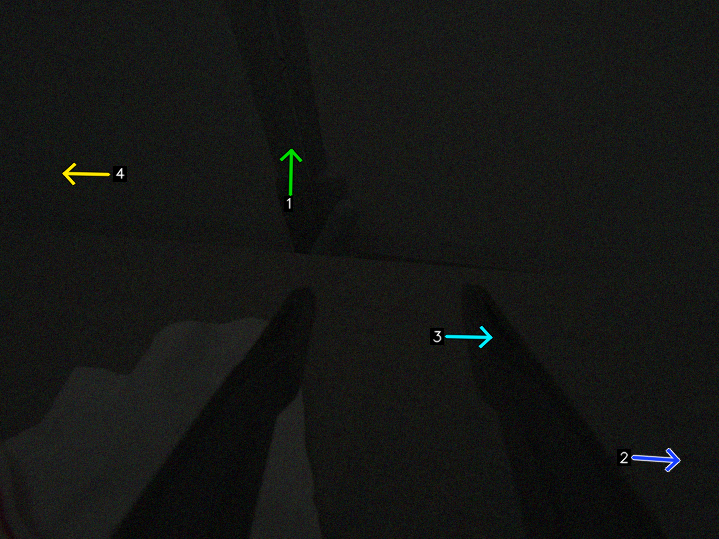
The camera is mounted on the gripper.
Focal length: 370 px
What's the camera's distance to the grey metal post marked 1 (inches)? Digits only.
19.3

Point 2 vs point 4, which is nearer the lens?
point 2

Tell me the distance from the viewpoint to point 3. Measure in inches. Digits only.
3.4

